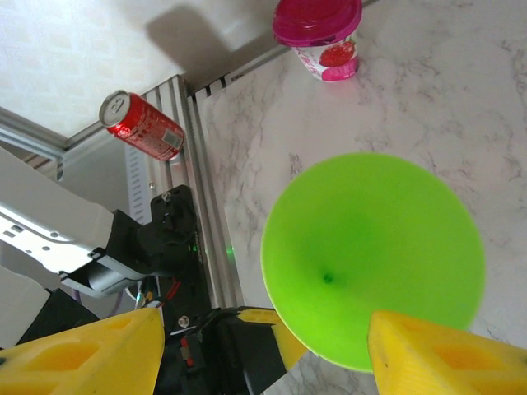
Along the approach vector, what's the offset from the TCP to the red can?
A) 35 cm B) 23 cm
A
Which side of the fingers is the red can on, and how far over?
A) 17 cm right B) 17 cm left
B
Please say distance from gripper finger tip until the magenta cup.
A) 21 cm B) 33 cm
B
